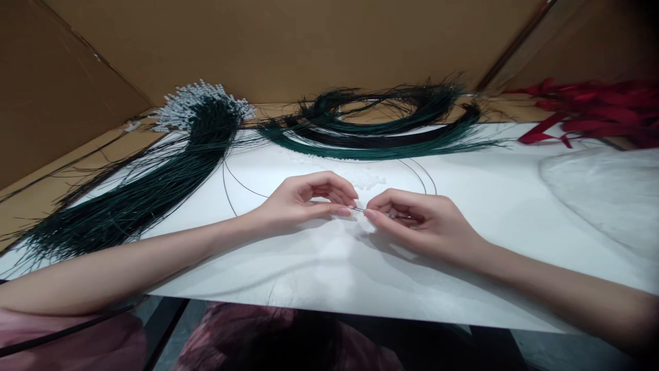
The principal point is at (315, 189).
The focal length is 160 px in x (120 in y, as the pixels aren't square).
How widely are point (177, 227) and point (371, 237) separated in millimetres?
261

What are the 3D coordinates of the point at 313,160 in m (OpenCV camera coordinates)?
(-0.003, -0.069, 0.295)

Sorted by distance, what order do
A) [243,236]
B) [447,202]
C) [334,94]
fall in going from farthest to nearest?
[334,94], [243,236], [447,202]

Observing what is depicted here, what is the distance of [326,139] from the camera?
0.34m

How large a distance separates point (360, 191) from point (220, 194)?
219mm

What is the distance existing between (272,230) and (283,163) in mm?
180

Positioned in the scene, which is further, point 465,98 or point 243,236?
point 465,98

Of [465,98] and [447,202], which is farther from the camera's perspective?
[465,98]

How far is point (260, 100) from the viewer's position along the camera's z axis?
0.56 meters

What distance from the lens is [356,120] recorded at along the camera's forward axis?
14.57 inches

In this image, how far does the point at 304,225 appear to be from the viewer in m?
0.21

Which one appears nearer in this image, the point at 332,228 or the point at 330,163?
the point at 332,228

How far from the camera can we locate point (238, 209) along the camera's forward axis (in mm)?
235

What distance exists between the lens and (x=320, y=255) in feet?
0.61

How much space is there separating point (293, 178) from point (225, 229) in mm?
99

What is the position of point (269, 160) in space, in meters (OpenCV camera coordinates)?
(-0.086, -0.073, 0.310)

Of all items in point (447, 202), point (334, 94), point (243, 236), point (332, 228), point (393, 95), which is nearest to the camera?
point (447, 202)

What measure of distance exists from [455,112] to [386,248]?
1.436ft

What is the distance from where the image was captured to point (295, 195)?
0.553 ft

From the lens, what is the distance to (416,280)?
16.0cm

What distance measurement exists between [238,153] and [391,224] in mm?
321

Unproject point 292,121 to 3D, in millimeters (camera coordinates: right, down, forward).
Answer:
(-54, -216, 388)

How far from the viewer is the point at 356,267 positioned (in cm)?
17.4
